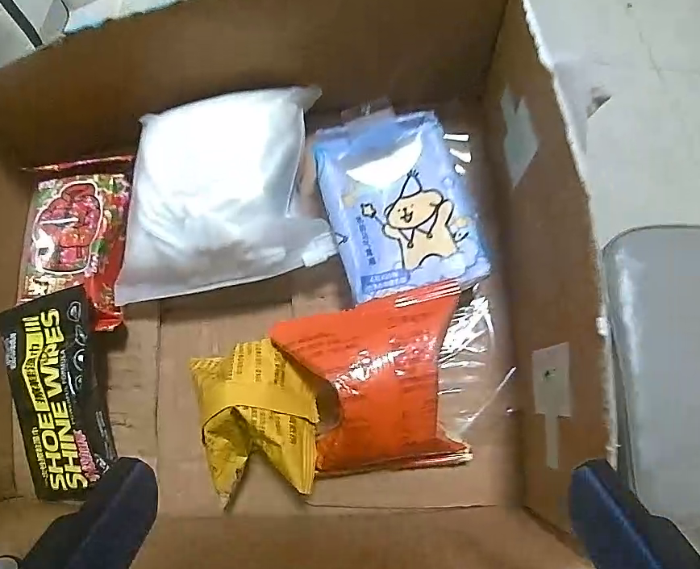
Question: How far does pixel 360,107 lie from the point of view of this shot? A rough figure will do. Tell me briefly.
Answer: Maybe 0.29 metres.

Question: In three-dimensional space, how far apart are pixel 678,22 and pixel 103,412? A rough figure will do. Tell me briefly.
Answer: Just about 1.77 metres.

Question: Give me the range from the camera to pixel 103,412. A rough figure will do. Answer in a sentence.
Answer: I'd say 0.25 metres.

Question: If you stretched a string from pixel 360,107 straight to pixel 133,448, how long would it be? A rough figure will do. Tell me briefly.
Answer: Roughly 0.24 metres.

